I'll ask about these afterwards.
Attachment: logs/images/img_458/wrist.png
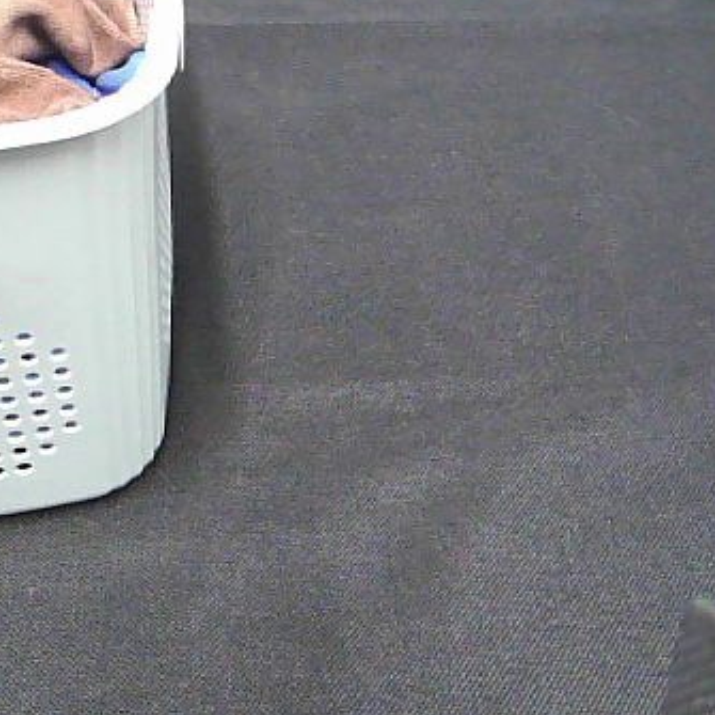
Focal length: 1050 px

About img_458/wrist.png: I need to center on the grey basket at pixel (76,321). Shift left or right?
I'm going with left.
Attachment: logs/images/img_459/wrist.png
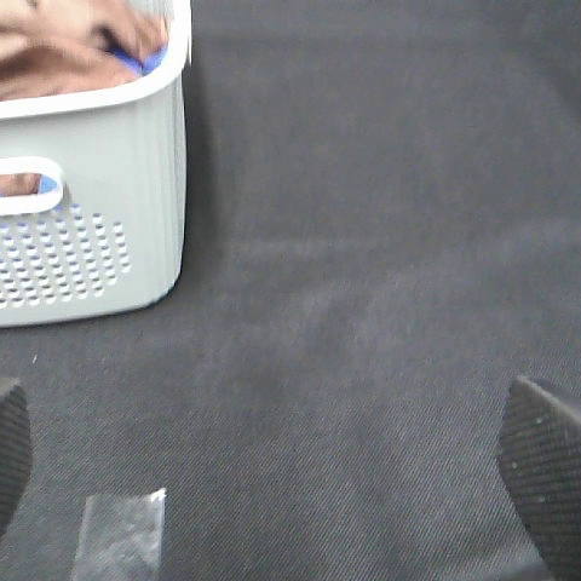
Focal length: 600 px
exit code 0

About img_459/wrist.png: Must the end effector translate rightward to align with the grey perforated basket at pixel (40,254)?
no
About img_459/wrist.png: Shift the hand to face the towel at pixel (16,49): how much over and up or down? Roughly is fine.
You'd go 178 millimeters left and 63 millimeters up.
